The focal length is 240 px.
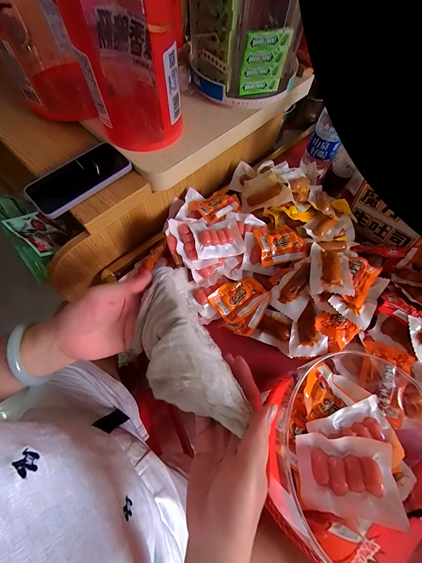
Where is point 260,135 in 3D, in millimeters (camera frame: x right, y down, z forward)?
(109, -326, 529)

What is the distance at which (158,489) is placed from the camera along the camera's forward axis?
0.342m

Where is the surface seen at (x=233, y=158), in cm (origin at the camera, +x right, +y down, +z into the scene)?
(4.8, -26.6, 51.1)

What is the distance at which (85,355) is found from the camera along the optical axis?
0.884 ft

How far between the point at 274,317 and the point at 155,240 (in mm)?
264

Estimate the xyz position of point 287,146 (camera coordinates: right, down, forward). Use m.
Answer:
(0.196, -0.346, 0.607)

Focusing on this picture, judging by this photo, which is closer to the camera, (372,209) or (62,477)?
(62,477)

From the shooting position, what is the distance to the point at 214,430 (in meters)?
0.253

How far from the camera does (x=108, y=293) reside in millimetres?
250

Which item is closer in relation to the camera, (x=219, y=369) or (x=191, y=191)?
(x=219, y=369)

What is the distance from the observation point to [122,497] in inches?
10.62

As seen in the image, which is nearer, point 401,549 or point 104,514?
point 401,549

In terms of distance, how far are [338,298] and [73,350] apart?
356mm

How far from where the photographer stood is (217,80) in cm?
43.4

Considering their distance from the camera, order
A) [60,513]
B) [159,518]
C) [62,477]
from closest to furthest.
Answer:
[60,513] < [62,477] < [159,518]

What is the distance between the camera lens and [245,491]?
187 mm

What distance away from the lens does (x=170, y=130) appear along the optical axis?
39.1 centimetres

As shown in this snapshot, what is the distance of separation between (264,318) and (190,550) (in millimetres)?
277

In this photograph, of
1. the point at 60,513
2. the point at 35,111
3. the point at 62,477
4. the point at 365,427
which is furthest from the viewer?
the point at 35,111

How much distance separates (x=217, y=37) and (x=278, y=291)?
0.420 meters

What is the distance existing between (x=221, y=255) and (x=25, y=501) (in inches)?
13.60

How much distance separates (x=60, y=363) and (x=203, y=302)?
208 mm

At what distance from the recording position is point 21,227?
0.381 m
